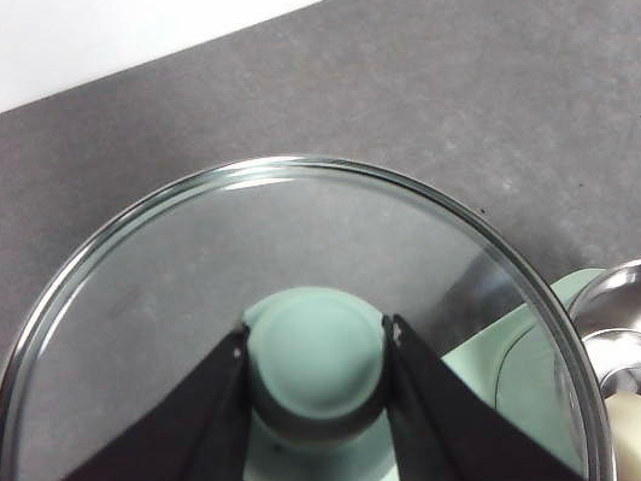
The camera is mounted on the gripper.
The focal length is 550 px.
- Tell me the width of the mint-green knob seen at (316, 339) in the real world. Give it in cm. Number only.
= 2.6
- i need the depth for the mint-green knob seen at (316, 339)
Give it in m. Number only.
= 0.108
